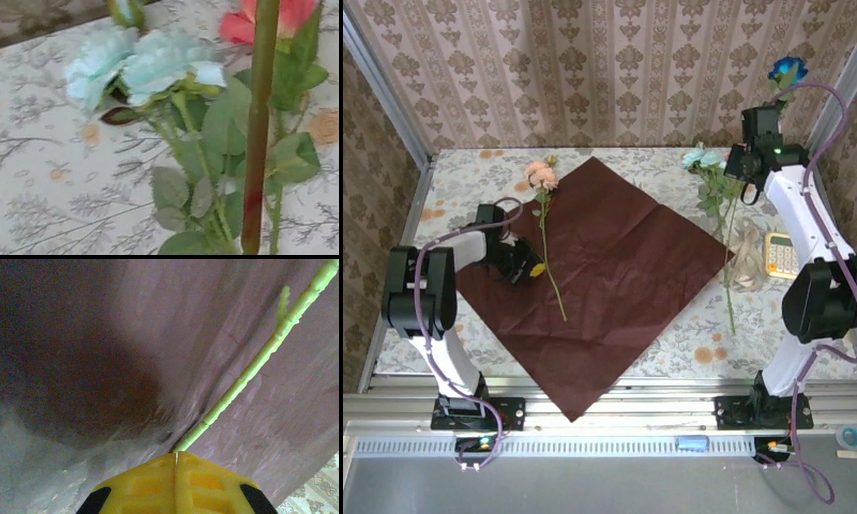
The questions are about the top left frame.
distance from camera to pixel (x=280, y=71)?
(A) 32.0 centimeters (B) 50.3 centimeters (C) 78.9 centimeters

(A)

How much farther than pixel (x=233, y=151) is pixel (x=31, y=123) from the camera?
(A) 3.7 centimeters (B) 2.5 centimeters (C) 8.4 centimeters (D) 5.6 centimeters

(C)

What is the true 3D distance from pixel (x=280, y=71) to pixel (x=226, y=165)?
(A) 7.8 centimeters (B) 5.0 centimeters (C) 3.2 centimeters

(A)

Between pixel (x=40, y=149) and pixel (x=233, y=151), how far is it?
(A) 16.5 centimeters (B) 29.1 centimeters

(A)

